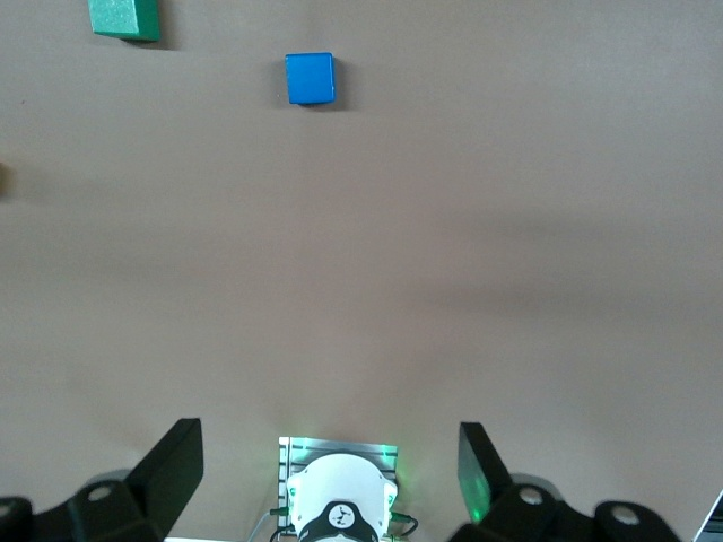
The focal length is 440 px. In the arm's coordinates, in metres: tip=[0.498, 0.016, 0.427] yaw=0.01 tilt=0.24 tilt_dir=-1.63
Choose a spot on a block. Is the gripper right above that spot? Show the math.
Block: at (310, 70)
Where the gripper would land: (357, 201)
Error right in the picture ≈ -0.048 m
Error up in the picture ≈ 0.152 m
Picture right, in the arm's axes = (cos(yaw), sin(yaw)) = (cos(0.01), sin(0.01)) = (1.000, 0.010)
Picture up, in the arm's axes = (-sin(yaw), cos(yaw)) = (-0.010, 1.000)
Move = error right × picture right + error up × picture up = -0.048 × (1.000, 0.010) + 0.152 × (-0.010, 1.000) = (-0.050, 0.152) m
New position = tip + move = (0.498, 0.016) + (-0.050, 0.152) = (0.448, 0.168) m
Distance to move = √((-0.050)² + 0.152²) = 0.160 m
Lined up (within 0.02 m)? 0.160 ≥ 0.02, so no
